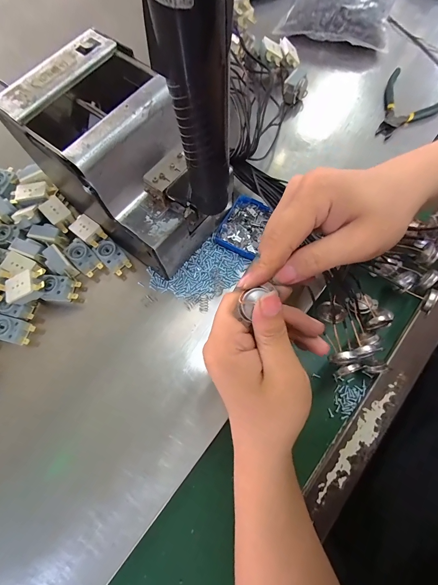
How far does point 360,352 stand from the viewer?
0.251 m

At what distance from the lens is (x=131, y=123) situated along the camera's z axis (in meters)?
0.237

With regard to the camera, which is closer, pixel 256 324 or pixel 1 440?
pixel 256 324

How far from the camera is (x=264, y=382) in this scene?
0.609 feet

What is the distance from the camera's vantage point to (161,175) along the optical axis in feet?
0.858

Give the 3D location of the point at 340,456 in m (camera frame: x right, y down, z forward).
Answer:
(0.128, 0.172, 0.288)

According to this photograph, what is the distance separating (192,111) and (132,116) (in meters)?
0.092

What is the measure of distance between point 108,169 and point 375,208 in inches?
8.27

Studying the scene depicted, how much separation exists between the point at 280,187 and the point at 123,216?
18.3cm

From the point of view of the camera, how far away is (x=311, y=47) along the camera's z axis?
0.479m

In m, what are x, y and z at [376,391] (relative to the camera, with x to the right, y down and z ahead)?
(0.175, 0.110, 0.308)

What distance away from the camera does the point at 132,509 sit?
26.0 centimetres

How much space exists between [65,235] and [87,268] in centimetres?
6.0

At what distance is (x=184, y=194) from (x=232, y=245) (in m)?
0.087

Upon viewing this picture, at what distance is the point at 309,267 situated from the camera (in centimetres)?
19.2

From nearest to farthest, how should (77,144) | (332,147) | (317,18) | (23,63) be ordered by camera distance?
(77,144), (332,147), (317,18), (23,63)

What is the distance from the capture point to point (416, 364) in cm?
31.6

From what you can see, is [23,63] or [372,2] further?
[23,63]

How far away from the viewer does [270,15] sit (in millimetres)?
555

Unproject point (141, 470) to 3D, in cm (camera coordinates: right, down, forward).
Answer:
(-7.5, 17.4, 26.9)

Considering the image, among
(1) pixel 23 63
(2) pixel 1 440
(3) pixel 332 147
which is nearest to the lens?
(2) pixel 1 440

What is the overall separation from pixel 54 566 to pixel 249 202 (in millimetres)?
425
